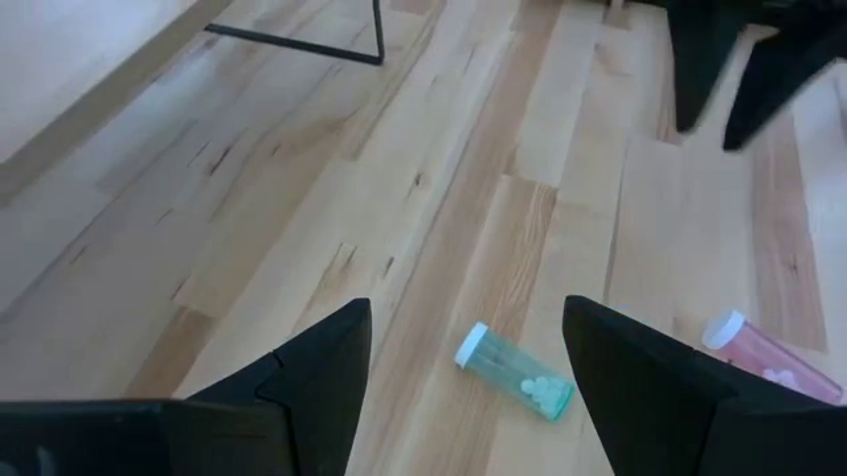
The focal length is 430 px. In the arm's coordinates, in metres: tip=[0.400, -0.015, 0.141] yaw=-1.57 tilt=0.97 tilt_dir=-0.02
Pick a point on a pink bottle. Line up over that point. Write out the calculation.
Pink bottle: pixel (751, 351)
Where the gripper would land: (438, 439)
Offset right in the image ≈ 0.179 m
Offset up in the image ≈ 0.043 m
Image right, in the arm's axes = (cos(yaw), sin(yaw)) = (cos(-1.57), sin(-1.57)) = (0.001, -1.000)
Image up, in the arm's axes = (-sin(yaw), cos(yaw)) = (1.000, 0.001)
Move = offset right * image right + offset up * image up = 0.179 * (0.001, -1.000) + 0.043 * (1.000, 0.001) = (0.043, -0.179) m
Goal = tip + move = (0.400, -0.015) + (0.043, -0.179) = (0.443, -0.194) m
Distance to move = sqrt(0.043^2 + (-0.179)^2) = 0.184 m
Lined up before moving (within 0.02 m)? 0.184 >= 0.02, so no
